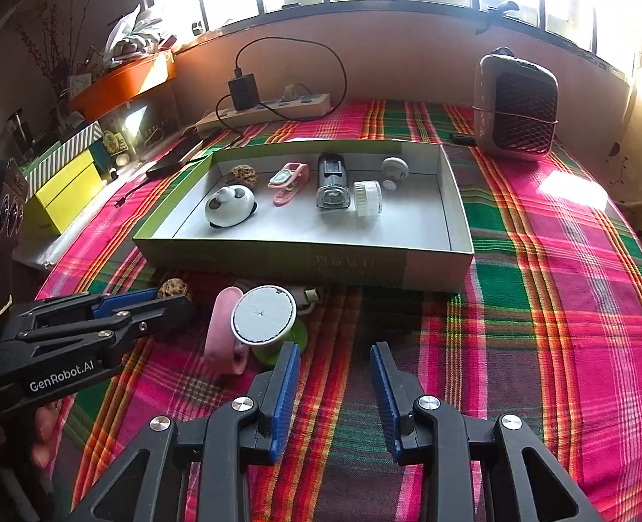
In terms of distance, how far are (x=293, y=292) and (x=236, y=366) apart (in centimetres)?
5.2

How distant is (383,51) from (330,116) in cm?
18.6

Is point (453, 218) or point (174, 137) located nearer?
point (453, 218)

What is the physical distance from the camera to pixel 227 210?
0.737 feet

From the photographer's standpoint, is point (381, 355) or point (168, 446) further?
point (381, 355)

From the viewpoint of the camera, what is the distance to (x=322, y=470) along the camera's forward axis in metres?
0.10

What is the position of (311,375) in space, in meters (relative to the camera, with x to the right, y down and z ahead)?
(-0.005, 0.059, 0.136)

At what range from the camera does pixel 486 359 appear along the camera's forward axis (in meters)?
0.12

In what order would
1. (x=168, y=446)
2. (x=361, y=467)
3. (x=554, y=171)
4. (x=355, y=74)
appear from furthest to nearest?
(x=355, y=74) → (x=554, y=171) → (x=361, y=467) → (x=168, y=446)

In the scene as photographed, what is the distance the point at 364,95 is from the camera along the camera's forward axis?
482 mm

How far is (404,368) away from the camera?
131mm

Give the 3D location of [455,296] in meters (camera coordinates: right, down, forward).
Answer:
(0.082, 0.020, 0.154)

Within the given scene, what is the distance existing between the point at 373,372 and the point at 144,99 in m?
0.65

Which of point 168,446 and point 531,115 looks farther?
point 531,115

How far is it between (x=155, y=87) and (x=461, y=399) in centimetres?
71.0

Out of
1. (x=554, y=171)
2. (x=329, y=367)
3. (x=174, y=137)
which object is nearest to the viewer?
(x=329, y=367)

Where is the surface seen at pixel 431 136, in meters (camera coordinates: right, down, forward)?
(0.146, -0.171, 0.329)

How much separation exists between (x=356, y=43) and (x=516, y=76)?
1.079 ft

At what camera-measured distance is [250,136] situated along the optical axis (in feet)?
1.30

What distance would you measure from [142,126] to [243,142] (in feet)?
1.01

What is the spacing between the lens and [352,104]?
462mm

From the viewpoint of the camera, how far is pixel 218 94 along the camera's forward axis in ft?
1.74

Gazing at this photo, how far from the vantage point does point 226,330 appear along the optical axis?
0.14 meters
